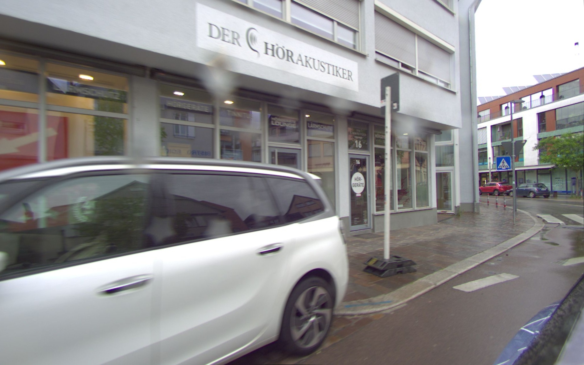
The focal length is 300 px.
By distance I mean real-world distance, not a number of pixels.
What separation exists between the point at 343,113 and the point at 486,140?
44035mm

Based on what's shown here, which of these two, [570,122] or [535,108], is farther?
[535,108]

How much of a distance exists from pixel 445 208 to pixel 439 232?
22.1ft

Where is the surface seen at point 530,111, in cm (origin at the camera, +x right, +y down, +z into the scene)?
(2879, -769, 3583)

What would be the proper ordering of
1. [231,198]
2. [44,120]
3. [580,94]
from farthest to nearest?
[580,94], [44,120], [231,198]

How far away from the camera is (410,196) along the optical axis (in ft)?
35.4

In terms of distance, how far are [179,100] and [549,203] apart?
79.1ft

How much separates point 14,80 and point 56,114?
38.5 inches

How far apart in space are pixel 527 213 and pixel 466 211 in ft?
10.6

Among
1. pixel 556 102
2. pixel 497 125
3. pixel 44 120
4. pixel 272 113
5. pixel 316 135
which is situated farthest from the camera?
pixel 497 125

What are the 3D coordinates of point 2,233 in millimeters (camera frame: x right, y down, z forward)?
(-2351, 433, 2485)

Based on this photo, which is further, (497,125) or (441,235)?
(497,125)

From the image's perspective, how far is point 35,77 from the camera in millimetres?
4432

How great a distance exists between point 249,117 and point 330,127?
252 cm

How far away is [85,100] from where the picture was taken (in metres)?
5.50

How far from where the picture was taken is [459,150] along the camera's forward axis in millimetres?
14775

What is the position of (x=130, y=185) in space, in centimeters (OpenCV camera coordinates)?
(-97, 4, 185)

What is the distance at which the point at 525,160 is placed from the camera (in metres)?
36.6

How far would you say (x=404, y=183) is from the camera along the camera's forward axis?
1223 centimetres

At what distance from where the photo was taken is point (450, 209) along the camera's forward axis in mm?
14944

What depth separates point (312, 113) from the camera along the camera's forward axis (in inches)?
331

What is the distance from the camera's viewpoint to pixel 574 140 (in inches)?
1069

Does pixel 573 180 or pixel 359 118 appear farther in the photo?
pixel 573 180
